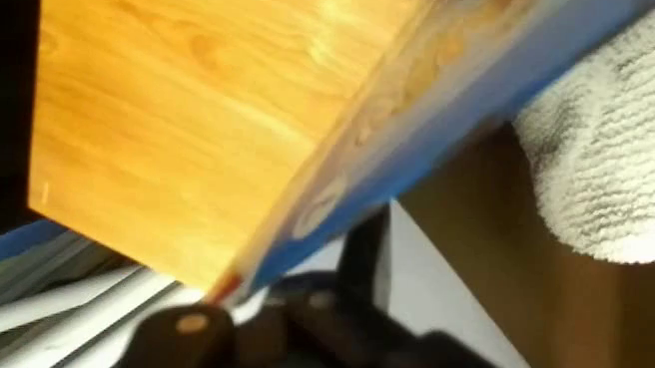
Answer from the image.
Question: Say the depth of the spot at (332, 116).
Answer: around 38.5 centimeters

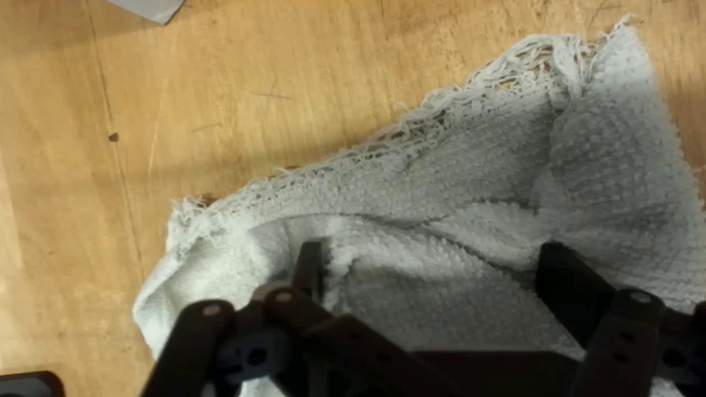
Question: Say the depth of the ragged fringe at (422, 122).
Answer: around 17.1 centimeters

